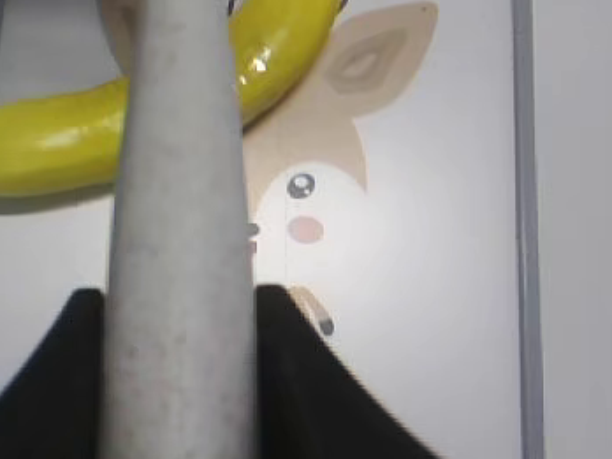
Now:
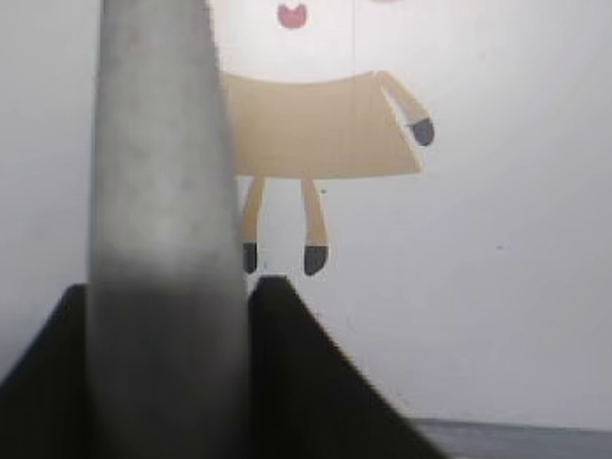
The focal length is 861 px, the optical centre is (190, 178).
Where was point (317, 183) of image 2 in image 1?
hidden
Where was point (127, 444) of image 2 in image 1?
moved
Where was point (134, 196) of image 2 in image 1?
moved
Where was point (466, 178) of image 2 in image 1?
[354, 357]
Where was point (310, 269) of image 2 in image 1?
hidden
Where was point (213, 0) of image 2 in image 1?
[198, 234]
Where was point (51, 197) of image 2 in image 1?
hidden
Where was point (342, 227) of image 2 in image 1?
hidden
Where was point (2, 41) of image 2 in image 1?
[60, 251]
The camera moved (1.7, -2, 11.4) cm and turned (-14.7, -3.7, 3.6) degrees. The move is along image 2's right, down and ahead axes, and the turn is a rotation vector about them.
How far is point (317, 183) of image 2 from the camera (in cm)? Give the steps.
Match in image 1: hidden, so can't triangulate
Depth by eye ~ 20.1 cm
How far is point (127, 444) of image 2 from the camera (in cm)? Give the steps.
Match in image 1: it moved, so can't triangulate
Depth by eye ~ 8.8 cm
